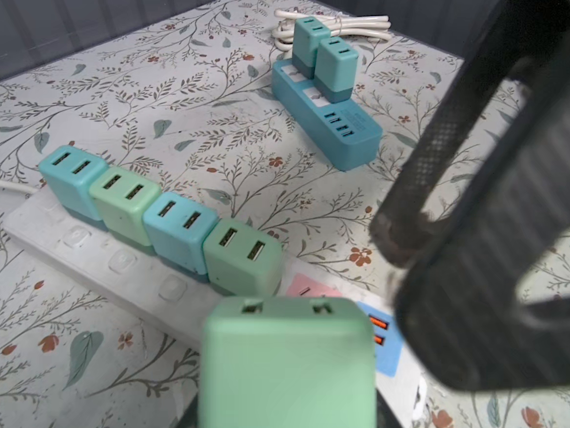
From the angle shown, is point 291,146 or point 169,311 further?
point 291,146

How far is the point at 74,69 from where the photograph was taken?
0.423m

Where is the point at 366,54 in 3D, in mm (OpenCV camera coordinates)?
(118, -214, 476)

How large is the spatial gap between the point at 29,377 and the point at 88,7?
1.551 feet

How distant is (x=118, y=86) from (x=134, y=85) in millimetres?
19

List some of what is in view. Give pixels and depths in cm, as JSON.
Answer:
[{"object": "mint-green two-port plug", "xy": [288, 383], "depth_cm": 7.0}]

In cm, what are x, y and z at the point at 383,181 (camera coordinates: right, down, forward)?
(9.7, -2.9, 32.2)

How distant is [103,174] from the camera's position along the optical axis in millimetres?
209

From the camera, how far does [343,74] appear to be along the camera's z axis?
32.3 centimetres

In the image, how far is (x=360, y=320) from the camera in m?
0.075

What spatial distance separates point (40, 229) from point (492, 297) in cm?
28.1

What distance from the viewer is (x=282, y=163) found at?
0.333 meters

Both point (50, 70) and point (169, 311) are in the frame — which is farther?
point (50, 70)

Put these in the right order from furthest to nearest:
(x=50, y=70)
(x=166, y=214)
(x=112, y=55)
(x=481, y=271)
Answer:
(x=112, y=55), (x=50, y=70), (x=166, y=214), (x=481, y=271)

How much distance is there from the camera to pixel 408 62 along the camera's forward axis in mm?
468

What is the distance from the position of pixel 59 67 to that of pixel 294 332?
1.641 feet

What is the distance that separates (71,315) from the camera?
9.09 inches

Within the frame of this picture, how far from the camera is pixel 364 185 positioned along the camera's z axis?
0.319 metres
